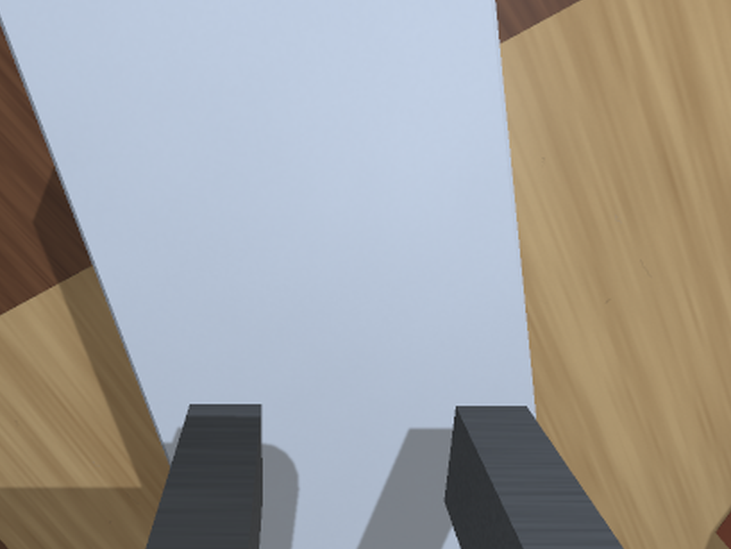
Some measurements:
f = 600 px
Point column 696, row 253 sits 16.5 centimeters from the camera.
The box near column 310, row 251 sits 9.3 centimeters from the camera.
Point column 433, row 385 sits 10.4 centimeters from the camera.
Point column 286, row 172 sits 8.9 centimeters from the camera.
Point column 231, row 102 sits 8.5 centimeters from the camera.
Point column 549, row 369 sits 17.3 centimeters from the camera.
